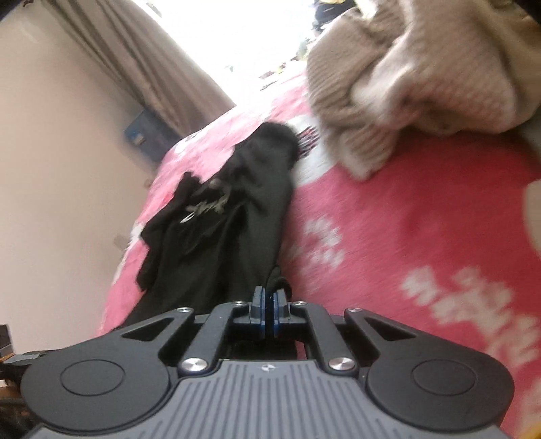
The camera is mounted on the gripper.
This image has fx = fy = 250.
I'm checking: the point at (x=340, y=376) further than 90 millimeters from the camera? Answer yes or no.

no

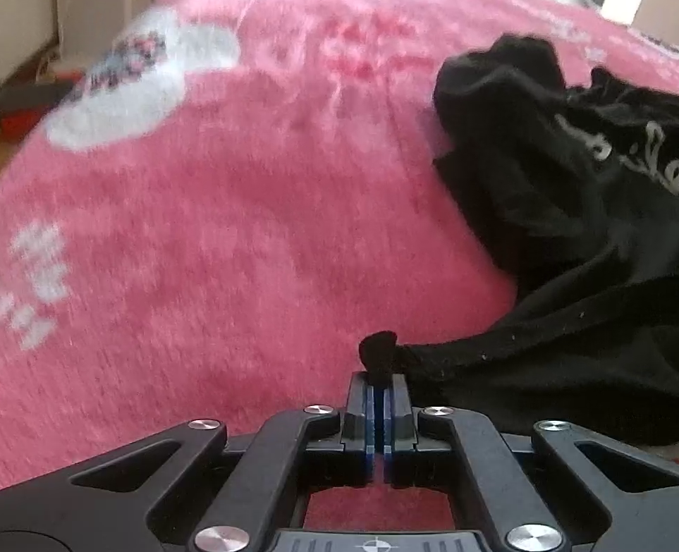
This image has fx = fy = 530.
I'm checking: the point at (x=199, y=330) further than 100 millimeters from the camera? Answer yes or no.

yes

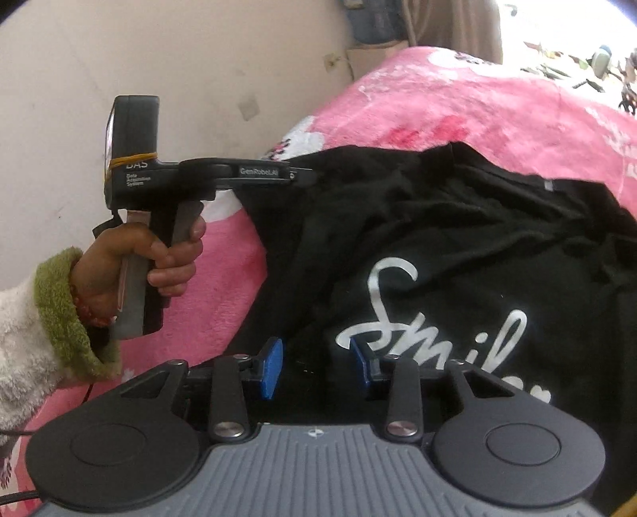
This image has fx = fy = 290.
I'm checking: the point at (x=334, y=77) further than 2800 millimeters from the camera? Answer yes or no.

no

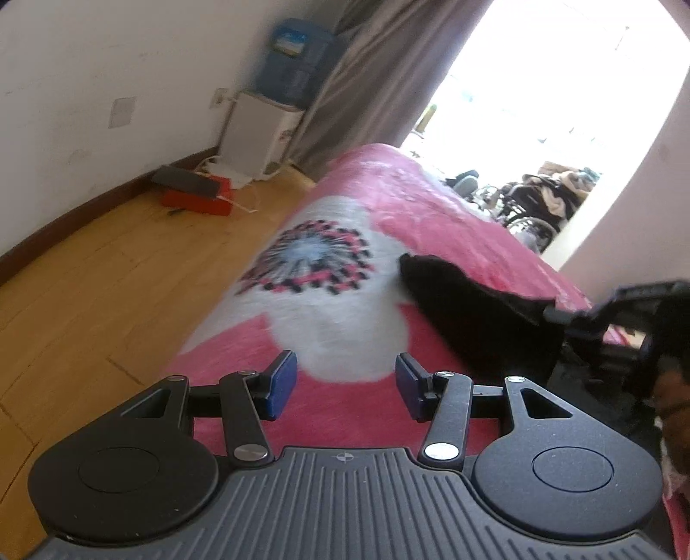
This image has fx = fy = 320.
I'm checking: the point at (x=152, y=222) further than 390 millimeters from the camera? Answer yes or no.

yes

